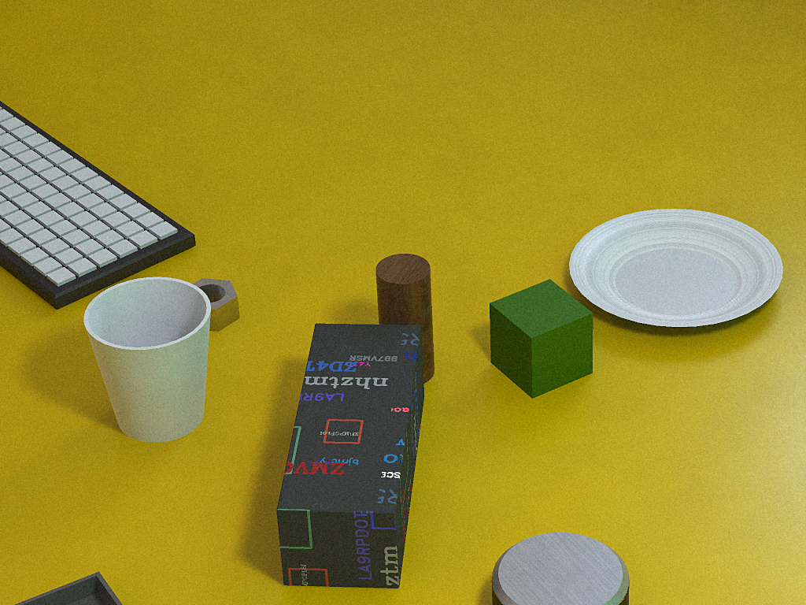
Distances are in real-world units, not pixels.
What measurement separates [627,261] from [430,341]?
0.20 m

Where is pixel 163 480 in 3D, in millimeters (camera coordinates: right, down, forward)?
(-164, 122, 1529)

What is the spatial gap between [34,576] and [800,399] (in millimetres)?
545

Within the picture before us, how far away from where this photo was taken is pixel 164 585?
56.70 inches

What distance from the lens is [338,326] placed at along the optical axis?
5.115 feet

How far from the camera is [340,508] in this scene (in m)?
1.40

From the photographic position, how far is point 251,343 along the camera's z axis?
1658 mm

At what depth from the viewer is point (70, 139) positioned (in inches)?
75.47

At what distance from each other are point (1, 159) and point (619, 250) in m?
0.53

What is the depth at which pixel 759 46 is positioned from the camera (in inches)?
78.77

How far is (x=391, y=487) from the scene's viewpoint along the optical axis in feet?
4.63

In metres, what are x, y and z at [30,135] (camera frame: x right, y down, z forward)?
(-0.316, -0.142, 1.892)

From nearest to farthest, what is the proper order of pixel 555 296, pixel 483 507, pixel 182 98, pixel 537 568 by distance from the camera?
pixel 537 568 < pixel 483 507 < pixel 555 296 < pixel 182 98

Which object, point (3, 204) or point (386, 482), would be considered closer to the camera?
point (386, 482)

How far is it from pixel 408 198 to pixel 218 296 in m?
0.20

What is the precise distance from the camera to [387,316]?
1.57 metres

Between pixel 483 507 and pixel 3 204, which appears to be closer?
pixel 483 507
